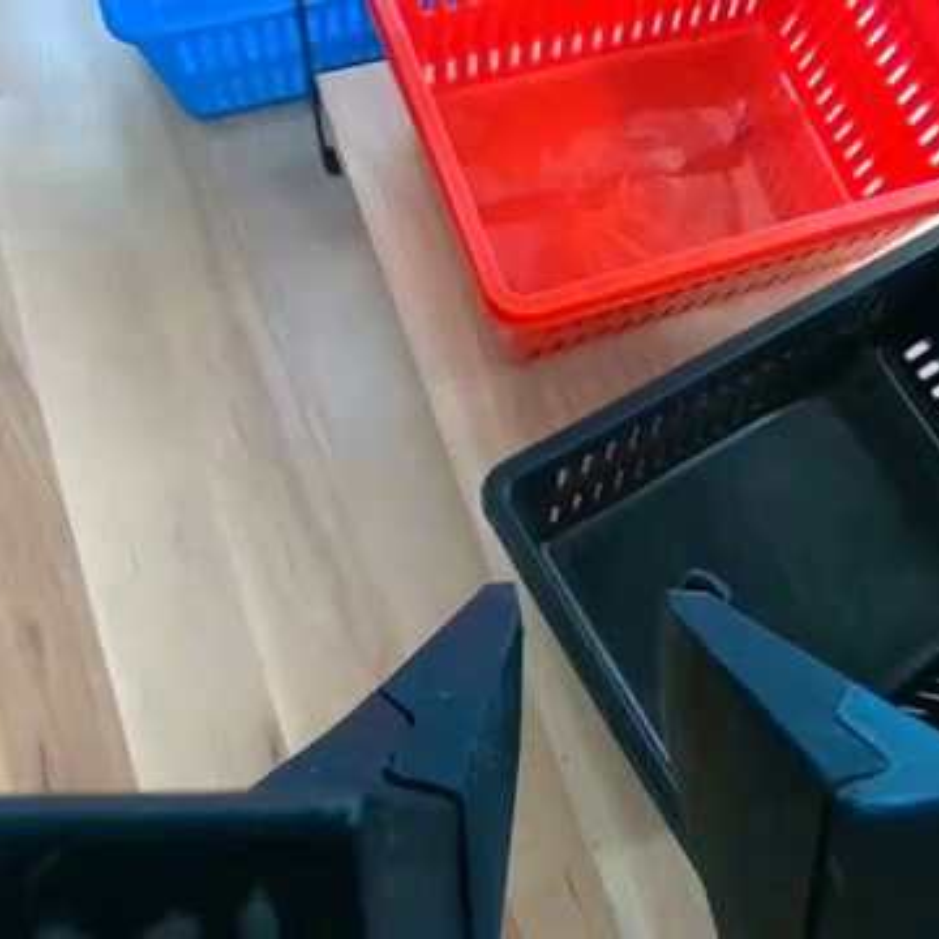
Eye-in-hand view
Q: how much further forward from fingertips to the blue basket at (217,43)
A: 0.223 meters
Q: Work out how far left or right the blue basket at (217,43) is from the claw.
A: Left 0.112 meters
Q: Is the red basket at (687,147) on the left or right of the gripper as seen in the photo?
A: Right
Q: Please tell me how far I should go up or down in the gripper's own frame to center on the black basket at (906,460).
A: Down 0.039 meters
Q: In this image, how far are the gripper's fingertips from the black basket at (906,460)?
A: 0.211 meters
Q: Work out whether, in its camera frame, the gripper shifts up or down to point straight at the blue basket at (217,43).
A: Up
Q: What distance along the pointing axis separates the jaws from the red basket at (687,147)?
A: 0.240 meters
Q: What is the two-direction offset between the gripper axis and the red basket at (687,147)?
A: Right 0.053 meters, then up 0.059 meters
